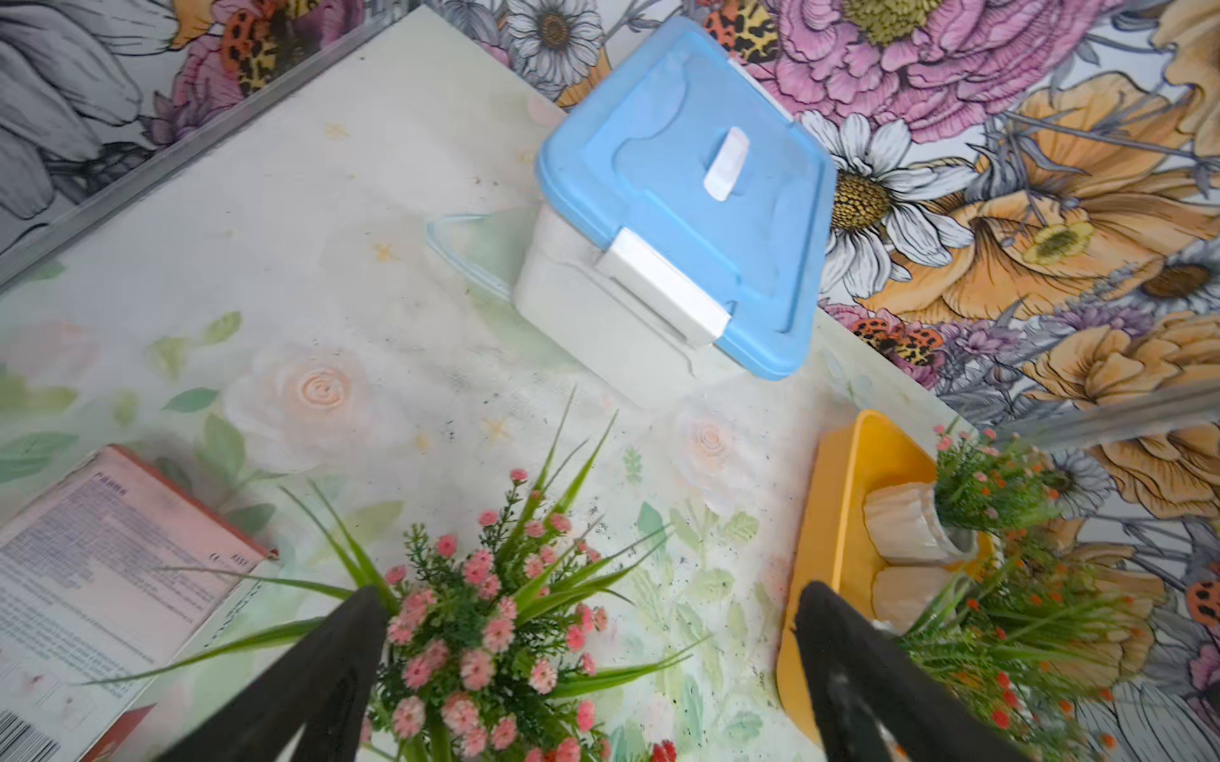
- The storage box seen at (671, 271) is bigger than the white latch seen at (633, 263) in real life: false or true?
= true
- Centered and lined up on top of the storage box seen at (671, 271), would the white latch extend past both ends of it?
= no
